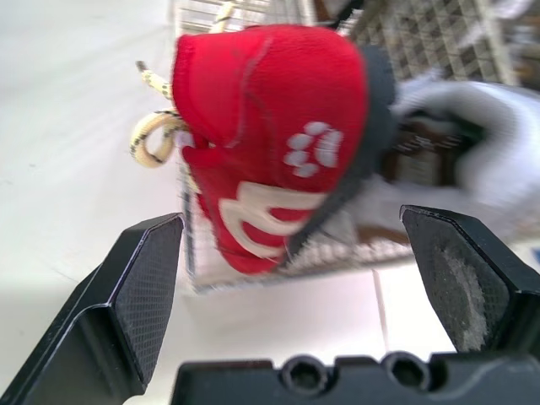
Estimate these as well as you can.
> Estimate depth: point x=294, y=56.
(A) 0.038 m (B) 0.085 m (C) 0.127 m (D) 0.057 m
B
> Estimate depth: point x=272, y=217.
(A) 0.056 m (B) 0.112 m
B
> Estimate depth: point x=494, y=202.
(A) 0.999 m (B) 0.210 m (C) 0.096 m (D) 0.459 m
C
> Estimate depth: point x=527, y=50.
(A) 0.075 m (B) 0.126 m
B
> Estimate depth: point x=359, y=233.
(A) 0.621 m (B) 0.070 m (C) 0.300 m (D) 0.144 m
D
> Estimate depth: point x=279, y=53.
(A) 0.122 m (B) 0.084 m (C) 0.255 m (D) 0.177 m
B
> How far away does point x=473, y=340 sit from the point where this was shot?
(A) 0.099 m (B) 0.069 m (C) 0.048 m (D) 0.033 m
B
